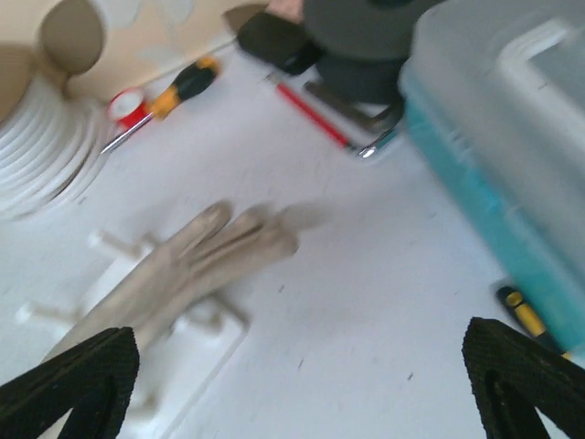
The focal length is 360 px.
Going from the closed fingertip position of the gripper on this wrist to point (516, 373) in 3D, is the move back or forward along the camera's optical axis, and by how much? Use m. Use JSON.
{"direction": "back", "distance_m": 0.024}

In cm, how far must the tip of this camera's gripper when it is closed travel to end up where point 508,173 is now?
20.0

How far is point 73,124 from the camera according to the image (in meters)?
0.441

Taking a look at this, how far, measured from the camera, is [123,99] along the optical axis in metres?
0.465

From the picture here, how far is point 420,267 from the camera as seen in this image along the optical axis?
305mm

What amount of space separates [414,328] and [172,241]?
0.238 meters

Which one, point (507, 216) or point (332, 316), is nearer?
point (507, 216)

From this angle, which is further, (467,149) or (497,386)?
(467,149)

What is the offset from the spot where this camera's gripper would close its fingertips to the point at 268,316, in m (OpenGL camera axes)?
(-0.020, -0.055, -0.222)

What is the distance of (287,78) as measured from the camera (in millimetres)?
441

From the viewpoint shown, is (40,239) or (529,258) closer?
(529,258)

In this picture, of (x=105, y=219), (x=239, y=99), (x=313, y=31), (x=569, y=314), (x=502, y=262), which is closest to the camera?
(x=569, y=314)

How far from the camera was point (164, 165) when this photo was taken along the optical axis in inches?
16.84

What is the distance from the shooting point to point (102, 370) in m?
0.080

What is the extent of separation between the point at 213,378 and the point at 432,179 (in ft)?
0.883

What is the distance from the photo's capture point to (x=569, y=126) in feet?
0.658

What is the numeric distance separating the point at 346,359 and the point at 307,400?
0.044 m

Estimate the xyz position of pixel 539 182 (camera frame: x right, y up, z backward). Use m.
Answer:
(0.148, 0.021, -0.208)

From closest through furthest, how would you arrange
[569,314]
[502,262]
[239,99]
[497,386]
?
1. [497,386]
2. [569,314]
3. [502,262]
4. [239,99]

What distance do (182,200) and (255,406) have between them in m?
0.225

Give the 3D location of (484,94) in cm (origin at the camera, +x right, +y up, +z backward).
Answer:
(12.8, 8.1, -23.0)

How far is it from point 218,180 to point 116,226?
0.130m

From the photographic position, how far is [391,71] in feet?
1.175

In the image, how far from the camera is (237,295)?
33.3 cm

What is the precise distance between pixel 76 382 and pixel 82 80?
1.794 feet

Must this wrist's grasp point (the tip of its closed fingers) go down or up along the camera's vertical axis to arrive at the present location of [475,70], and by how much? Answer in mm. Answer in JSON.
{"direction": "up", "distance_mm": 132}

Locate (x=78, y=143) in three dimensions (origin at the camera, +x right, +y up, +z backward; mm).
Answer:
(-260, 92, -432)
